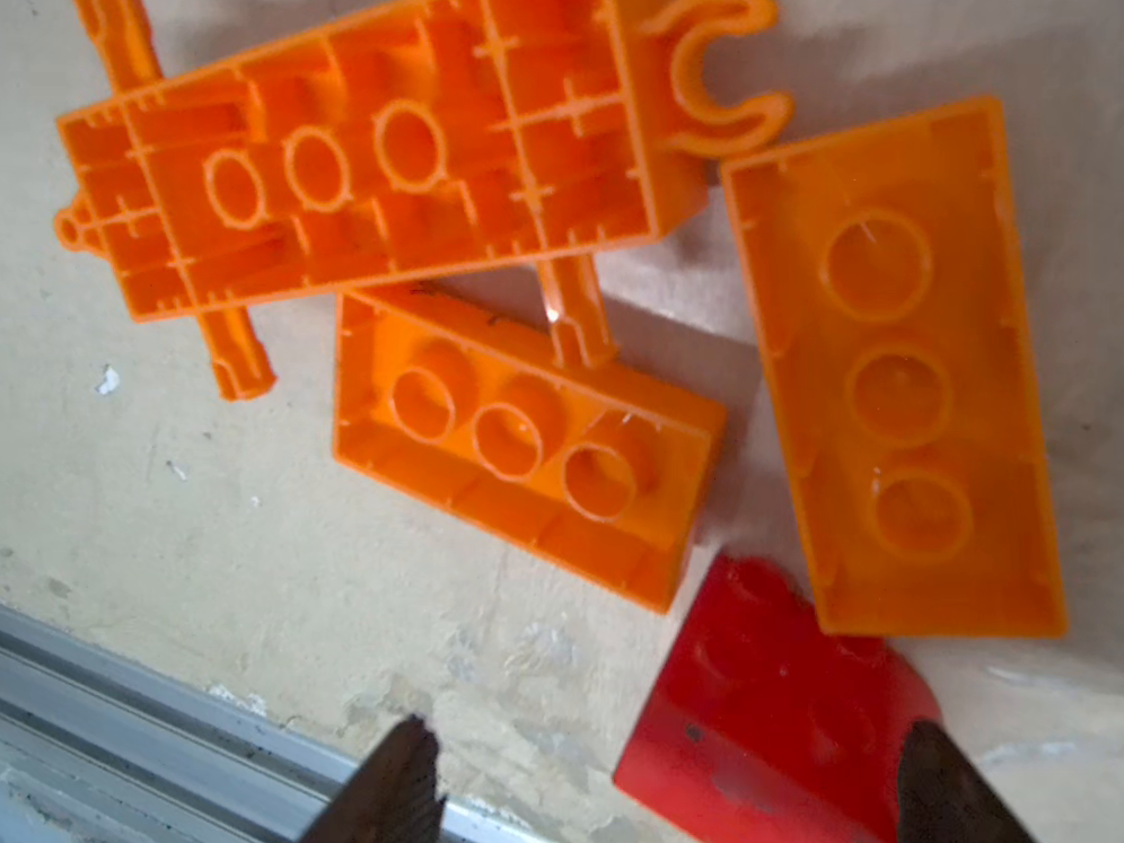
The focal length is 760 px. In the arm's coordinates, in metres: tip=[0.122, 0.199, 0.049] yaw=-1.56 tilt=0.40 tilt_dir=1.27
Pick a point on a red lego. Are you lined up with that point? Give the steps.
Red lego: pixel (760, 755)
Spot straight below the gripper: (671, 744)
Gap right in the image ≈ 0.011 m
Gap up in the image ≈ 0.002 m
Image right, in the arm's axes = (cos(yaw), sin(yaw)) = (cos(-1.56), sin(-1.56)) = (0.011, -1.000)
Image up, in the arm's axes = (-sin(yaw), cos(yaw)) = (1.000, 0.011)
Move = gap right · image right + gap up · image up = 0.011 · (0.011, -1.000) + 0.002 · (1.000, 0.011) = (0.002, -0.011) m
New position = tip + move = (0.122, 0.199) + (0.002, -0.011) = (0.124, 0.188) m
Length of the move = √(0.002² + (-0.011)²) = 0.011 m
Lined up (within 0.02 m)? 0.011 < 0.02, so yes
